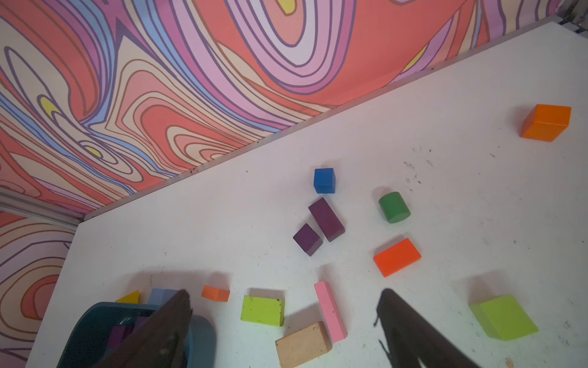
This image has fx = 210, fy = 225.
If detections are sorted by top-left-origin y in descending order, which comes first, the purple cube @ x=309, y=240 or the blue cube @ x=323, y=174? Answer: the purple cube
If the gripper shifted slightly right, as seen from its camera, would its distance to the long purple brick @ x=331, y=226 become smaller or larger? Answer: smaller
